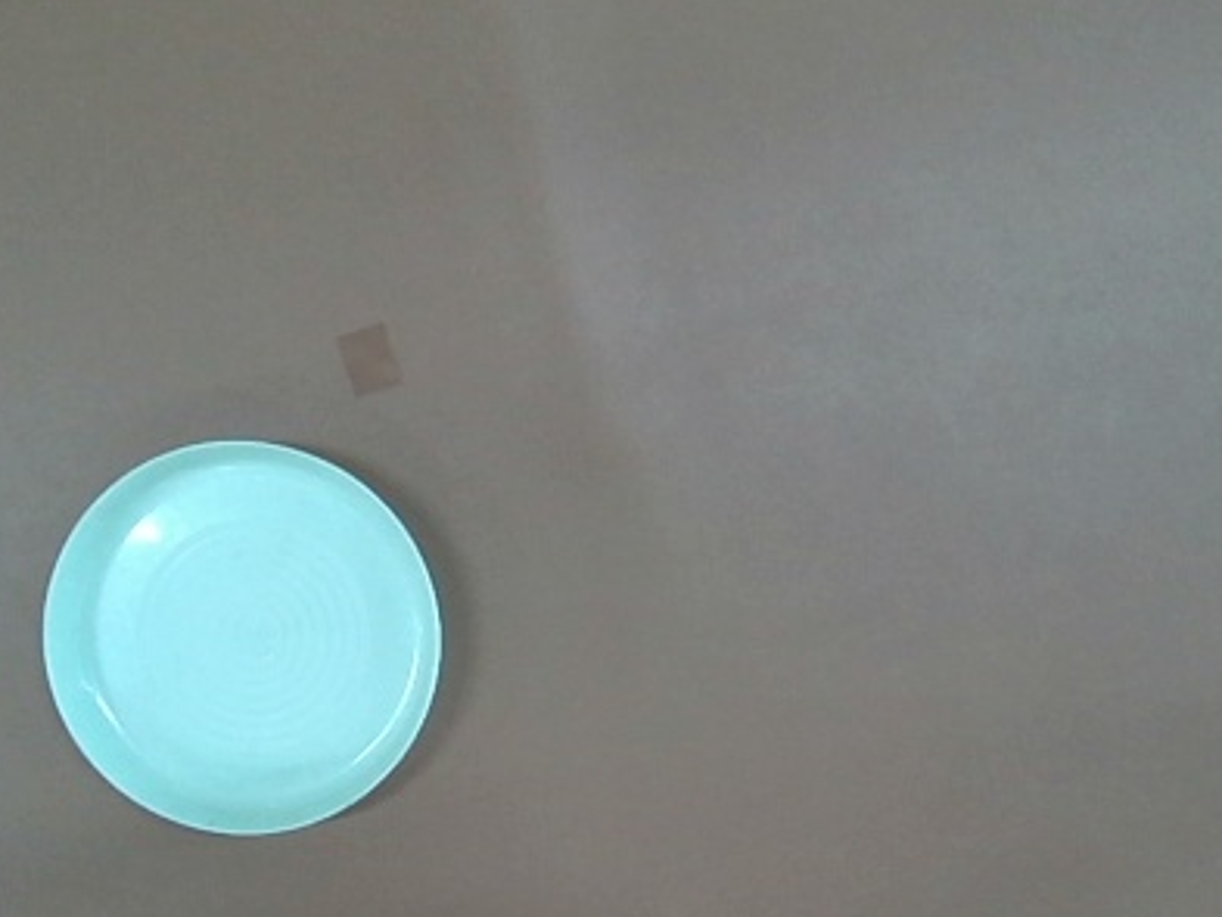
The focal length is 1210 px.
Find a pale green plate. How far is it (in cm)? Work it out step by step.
Location: (240, 607)
Opposite edges: (45, 638), (439, 638)
Apparent span = 439 - 45 = 394 px
True span ≈ 18.5 cm
Distance from the camera = focal length × true span / apparent span = 1210 × 18.5 / 394 = 56.8 cm
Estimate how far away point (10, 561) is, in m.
0.571
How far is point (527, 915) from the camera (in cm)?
58.9
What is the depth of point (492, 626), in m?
0.578
